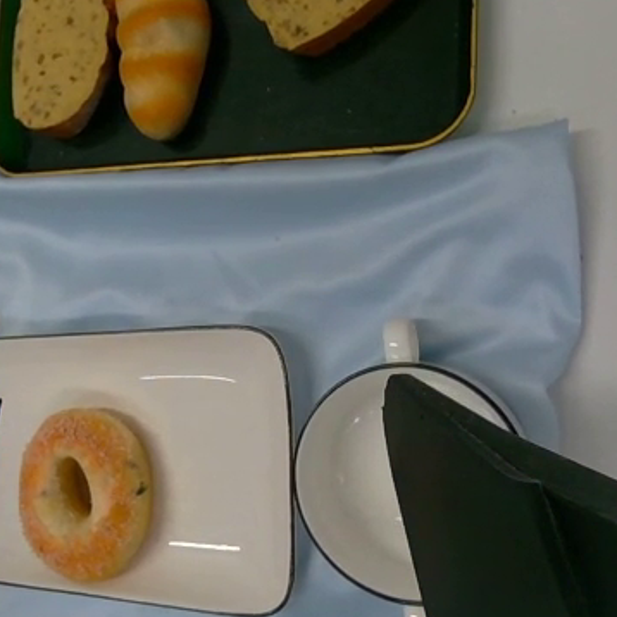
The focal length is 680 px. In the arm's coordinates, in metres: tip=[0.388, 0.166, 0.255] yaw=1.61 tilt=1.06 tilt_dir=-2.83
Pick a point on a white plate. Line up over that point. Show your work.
White plate: at (204, 398)
Going straight down, the gripper lands at: (396, 387)
Offset right in the picture ~ -0.102 m
Offset up in the picture ~ -0.007 m
Picture right, in the arm's axes = (cos(yaw), sin(yaw)) = (cos(1.61), sin(1.61)) = (-0.039, 0.999)
Picture up, in the arm's axes = (-sin(yaw), cos(yaw)) = (-0.999, -0.039)
Move = offset right * picture right + offset up * picture up = -0.102 * (-0.039, 0.999) + (-0.007) * (-0.999, -0.039) = (0.011, -0.102) m
New position = tip + move = (0.388, 0.166) + (0.011, -0.102) = (0.399, 0.064) m
Length of the move = sqrt(0.011**2 + (-0.102)**2) = 0.103 m
Lined up already (within 0.02 m)? 0.103 >= 0.02, so no
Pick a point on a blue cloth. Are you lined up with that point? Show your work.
Blue cloth: at (452, 235)
Going straight down, the gripper lands at: (396, 387)
Offset right in the picture ~ 0.034 m
Offset up in the picture ~ 0.075 m
Picture right, in the arm's axes = (cos(yaw), sin(yaw)) = (cos(1.61), sin(1.61)) = (-0.039, 0.999)
Picture up, in the arm's axes = (-sin(yaw), cos(yaw)) = (-0.999, -0.039)
Move = offset right * picture right + offset up * picture up = 0.034 * (-0.039, 0.999) + 0.075 * (-0.999, -0.039) = (-0.076, 0.031) m
New position = tip + move = (0.388, 0.166) + (-0.076, 0.031) = (0.312, 0.197) m
Length of the move = sqrt((-0.076)**2 + 0.031**2) = 0.082 m
Lined up (within 0.02 m)? 0.082 >= 0.02, so no
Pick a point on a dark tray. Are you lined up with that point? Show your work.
Dark tray: at (392, 90)
Going straight down, the gripper lands at: (396, 387)
Offset right in the picture ~ 0.005 m
Offset up in the picture ~ 0.160 m
Picture right, in the arm's axes = (cos(yaw), sin(yaw)) = (cos(1.61), sin(1.61)) = (-0.039, 0.999)
Picture up, in the arm's axes = (-sin(yaw), cos(yaw)) = (-0.999, -0.039)
Move = offset right * picture right + offset up * picture up = 0.005 * (-0.039, 0.999) + 0.160 * (-0.999, -0.039) = (-0.160, -0.001) m
New position = tip + move = (0.388, 0.166) + (-0.160, -0.001) = (0.228, 0.165) m
Length of the move = sqrt((-0.160)**2 + (-0.001)**2) = 0.160 m
Lined up (within 0.02 m)? 0.160 >= 0.02, so no
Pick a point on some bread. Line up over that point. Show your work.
Bread: at (66, 12)
Going straight down, the gripper lands at: (396, 387)
Offset right in the picture ~ -0.194 m
Offset up in the picture ~ 0.240 m
Picture right, in the arm's axes = (cos(yaw), sin(yaw)) = (cos(1.61), sin(1.61)) = (-0.039, 0.999)
Picture up, in the arm's axes = (-sin(yaw), cos(yaw)) = (-0.999, -0.039)
Move = offset right * picture right + offset up * picture up = -0.194 * (-0.039, 0.999) + 0.240 * (-0.999, -0.039) = (-0.232, -0.203) m
New position = tip + move = (0.388, 0.166) + (-0.232, -0.203) = (0.156, -0.037) m
Length of the move = sqrt((-0.232)**2 + (-0.203)**2) = 0.308 m
Lined up already (within 0.02 m)? 0.308 >= 0.02, so no
